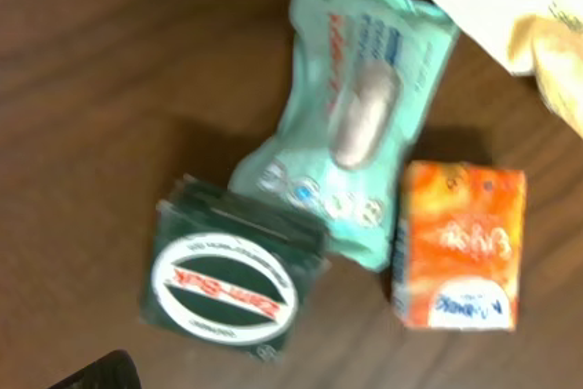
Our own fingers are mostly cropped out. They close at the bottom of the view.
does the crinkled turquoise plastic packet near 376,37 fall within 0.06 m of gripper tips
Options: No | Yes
No
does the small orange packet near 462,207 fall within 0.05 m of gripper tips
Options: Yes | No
No
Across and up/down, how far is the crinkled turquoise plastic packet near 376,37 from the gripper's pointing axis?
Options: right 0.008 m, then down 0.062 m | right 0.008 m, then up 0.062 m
right 0.008 m, then up 0.062 m
